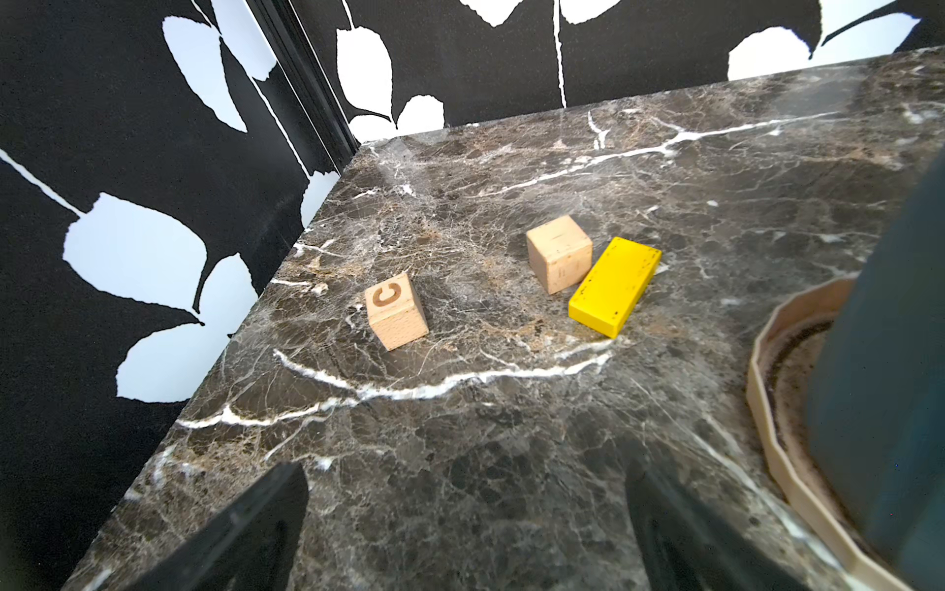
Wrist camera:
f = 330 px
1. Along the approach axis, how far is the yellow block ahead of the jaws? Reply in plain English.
About 10.3 cm.
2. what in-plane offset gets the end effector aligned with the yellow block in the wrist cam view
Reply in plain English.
Shift it 8.3 cm to the right and 0.3 cm up.
